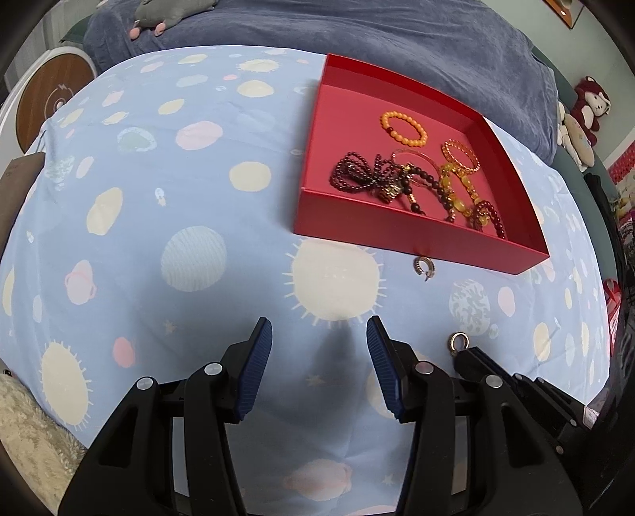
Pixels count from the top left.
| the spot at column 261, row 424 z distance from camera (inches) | 4 |
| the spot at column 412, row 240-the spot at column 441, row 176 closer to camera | spot at column 412, row 240 |
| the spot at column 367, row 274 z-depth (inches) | 7 |
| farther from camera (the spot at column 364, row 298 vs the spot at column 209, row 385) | spot at column 364, row 298 |
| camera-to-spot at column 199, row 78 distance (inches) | 9 |
